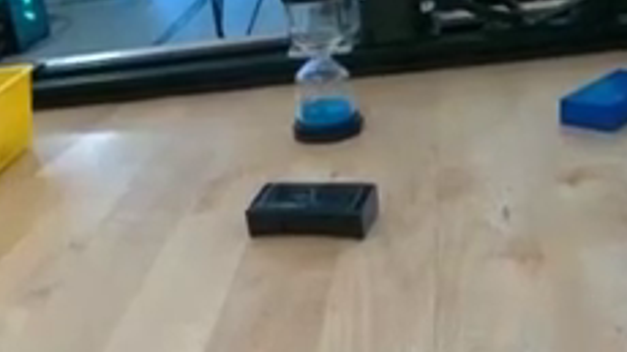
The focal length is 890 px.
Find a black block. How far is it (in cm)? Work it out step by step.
Location: (309, 208)
Endpoints: (246, 210), (377, 210)
Span in pixels = 377 − 246 = 131 px
Real span ≈ 6.6 cm
Depth = focal length × real span / span in pixels = 890 × 6.6 / 131 = 44.8 cm
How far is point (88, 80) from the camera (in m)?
0.74
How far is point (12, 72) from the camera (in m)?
0.65
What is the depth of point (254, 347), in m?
0.36
